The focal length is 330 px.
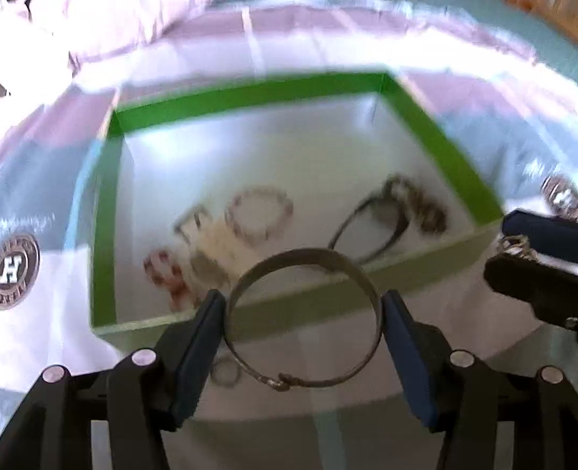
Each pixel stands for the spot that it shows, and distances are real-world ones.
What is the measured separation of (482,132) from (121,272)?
1.403 ft

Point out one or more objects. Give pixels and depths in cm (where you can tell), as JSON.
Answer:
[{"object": "shallow cardboard box", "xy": [439, 151], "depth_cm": 25.1}, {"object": "thin metal bangle", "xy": [301, 318]}]

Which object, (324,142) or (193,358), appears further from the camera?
(324,142)

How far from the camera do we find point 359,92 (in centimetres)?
30.8

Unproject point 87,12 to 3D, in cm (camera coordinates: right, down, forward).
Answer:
(-36.1, -37.8, 39.0)

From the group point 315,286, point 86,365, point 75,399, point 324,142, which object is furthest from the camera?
point 324,142

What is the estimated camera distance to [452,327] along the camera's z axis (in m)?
0.219

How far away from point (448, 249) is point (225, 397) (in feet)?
0.559

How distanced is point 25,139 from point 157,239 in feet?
0.814

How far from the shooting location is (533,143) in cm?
34.8

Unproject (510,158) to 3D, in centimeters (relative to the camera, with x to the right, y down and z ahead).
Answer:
(27.5, -9.1, 32.8)

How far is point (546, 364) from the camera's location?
0.193 metres

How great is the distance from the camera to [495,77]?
0.446 metres

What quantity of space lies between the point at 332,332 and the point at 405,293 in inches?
2.45

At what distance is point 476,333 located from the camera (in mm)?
215

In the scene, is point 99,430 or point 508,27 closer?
point 99,430

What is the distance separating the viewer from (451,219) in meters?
0.256

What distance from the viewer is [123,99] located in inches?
14.58
